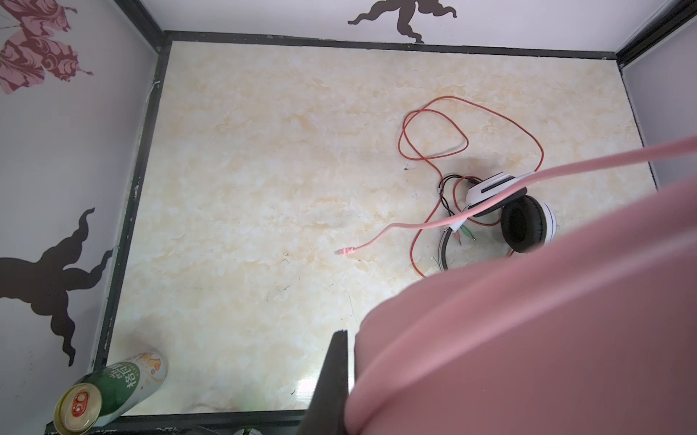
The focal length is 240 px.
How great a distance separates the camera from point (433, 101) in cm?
56.5

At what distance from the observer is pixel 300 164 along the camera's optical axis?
51.2 centimetres

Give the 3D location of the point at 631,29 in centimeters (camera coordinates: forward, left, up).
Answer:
(60.8, -70.1, 41.5)

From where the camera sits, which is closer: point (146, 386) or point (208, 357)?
point (146, 386)

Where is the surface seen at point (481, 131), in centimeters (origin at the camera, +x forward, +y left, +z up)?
(55.5, -29.3, 16.1)

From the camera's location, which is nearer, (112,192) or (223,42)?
(112,192)

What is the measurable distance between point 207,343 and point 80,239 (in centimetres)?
28.9

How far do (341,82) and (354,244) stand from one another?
0.350 metres

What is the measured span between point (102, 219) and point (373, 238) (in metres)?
0.530

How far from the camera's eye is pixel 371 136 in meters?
0.536

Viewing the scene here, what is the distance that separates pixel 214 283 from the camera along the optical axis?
1.470 feet

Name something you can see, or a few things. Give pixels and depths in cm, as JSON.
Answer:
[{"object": "green drink can", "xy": [109, 388], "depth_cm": 31.4}, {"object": "white-and-black headphones", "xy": [528, 222], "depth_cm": 41.9}]

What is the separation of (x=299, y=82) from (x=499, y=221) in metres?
0.521

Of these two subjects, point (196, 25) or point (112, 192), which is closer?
point (112, 192)

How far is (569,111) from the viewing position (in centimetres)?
58.1

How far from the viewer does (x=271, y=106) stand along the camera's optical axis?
21.25 inches

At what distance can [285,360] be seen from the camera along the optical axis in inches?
16.75

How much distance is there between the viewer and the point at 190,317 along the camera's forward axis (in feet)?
1.421
